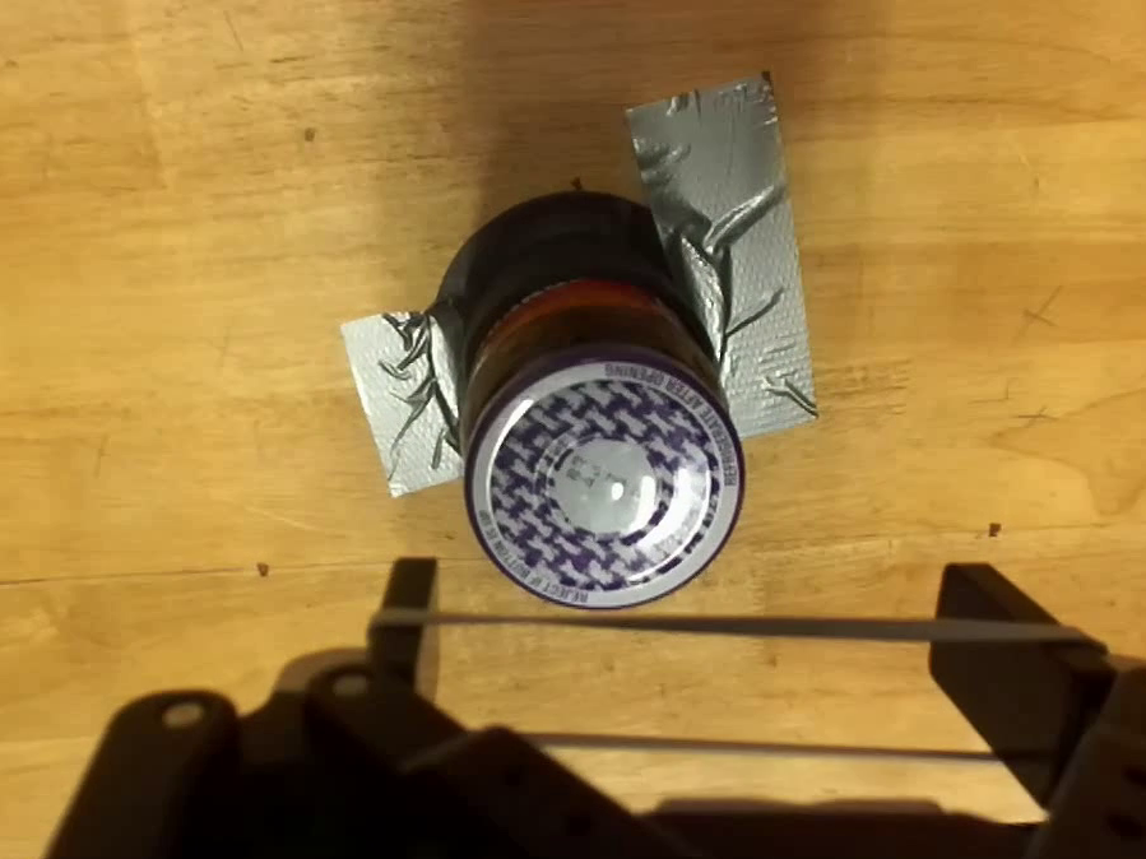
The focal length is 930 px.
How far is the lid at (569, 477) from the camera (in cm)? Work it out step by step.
Physical size: about 6.4 cm
Edge pixels: (467, 477), (742, 477)
Apparent size = 742 - 467 = 275 px
Depth = focal length * physical size / apparent size = 930 * 6.4 / 275 = 21.6 cm
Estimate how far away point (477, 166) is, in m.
0.326
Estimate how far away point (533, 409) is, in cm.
21.0
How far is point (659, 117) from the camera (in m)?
0.317
